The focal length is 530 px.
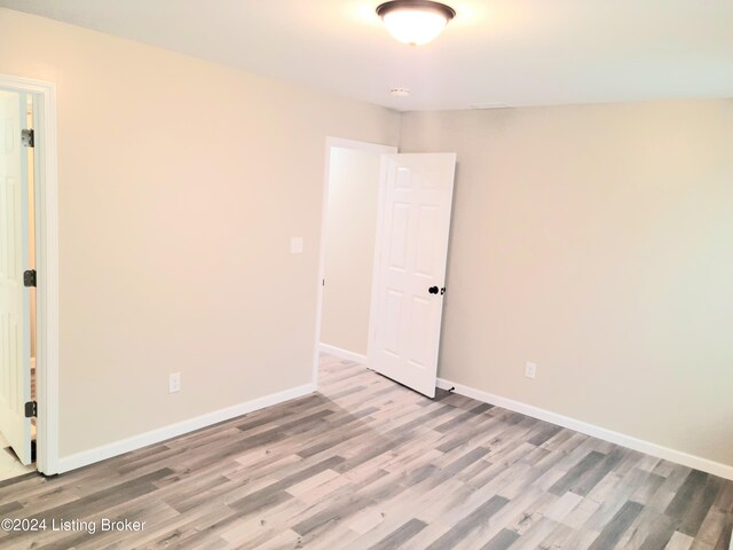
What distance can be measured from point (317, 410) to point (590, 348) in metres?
2.08

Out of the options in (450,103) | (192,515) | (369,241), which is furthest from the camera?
(369,241)

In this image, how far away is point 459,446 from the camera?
3627 millimetres

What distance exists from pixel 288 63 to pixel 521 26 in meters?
1.50

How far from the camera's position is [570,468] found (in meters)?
3.42

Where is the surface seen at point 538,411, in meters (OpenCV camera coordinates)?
(1.36, 1.08, 4.18)

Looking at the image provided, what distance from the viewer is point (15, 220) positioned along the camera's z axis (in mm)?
2826

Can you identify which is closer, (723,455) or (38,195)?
(38,195)

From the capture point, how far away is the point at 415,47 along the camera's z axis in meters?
2.55

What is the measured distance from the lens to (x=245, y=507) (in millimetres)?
2742

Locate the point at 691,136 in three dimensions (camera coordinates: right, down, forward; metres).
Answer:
(2.08, -0.88, 3.39)

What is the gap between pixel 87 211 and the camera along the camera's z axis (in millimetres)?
2854

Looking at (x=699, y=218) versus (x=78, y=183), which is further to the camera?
(x=699, y=218)

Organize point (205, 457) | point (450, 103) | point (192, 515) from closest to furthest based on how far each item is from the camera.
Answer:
point (192, 515) < point (205, 457) < point (450, 103)

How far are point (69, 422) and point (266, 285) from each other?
1515 millimetres

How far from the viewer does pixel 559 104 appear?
388 centimetres

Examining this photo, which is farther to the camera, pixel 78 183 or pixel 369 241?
pixel 369 241

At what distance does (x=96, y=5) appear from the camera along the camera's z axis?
2328 millimetres

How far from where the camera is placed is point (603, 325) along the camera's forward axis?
3.81 metres

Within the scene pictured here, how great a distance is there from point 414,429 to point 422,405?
473 mm

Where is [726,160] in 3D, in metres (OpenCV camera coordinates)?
(2.23, -0.71, 3.29)

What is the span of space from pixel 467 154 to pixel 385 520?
9.65 feet

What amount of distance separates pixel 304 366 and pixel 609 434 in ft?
7.72
